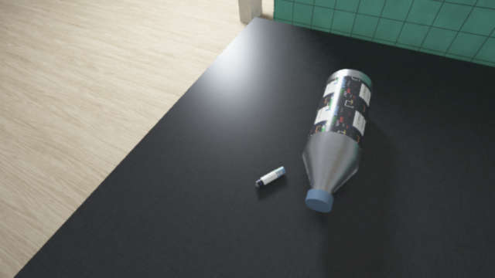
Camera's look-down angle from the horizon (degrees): 53
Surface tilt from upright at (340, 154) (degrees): 58
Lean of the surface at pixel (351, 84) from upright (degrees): 88
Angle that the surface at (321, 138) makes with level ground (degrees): 30
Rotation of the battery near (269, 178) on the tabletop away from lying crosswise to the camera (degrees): 30
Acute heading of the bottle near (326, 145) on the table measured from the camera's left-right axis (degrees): 68
